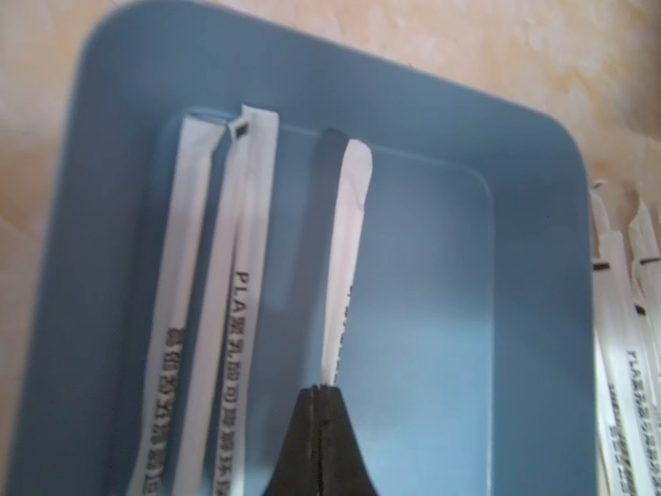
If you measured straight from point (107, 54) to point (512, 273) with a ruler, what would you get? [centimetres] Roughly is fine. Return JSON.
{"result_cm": 18}

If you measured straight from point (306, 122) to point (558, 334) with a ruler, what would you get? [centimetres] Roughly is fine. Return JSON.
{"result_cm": 14}

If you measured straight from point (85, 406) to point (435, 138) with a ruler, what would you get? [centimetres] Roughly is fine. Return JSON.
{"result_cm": 16}

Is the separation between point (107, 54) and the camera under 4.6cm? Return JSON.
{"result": false}

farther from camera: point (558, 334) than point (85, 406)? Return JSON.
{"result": true}

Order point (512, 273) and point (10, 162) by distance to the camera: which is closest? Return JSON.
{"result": "point (10, 162)"}

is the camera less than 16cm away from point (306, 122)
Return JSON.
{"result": true}

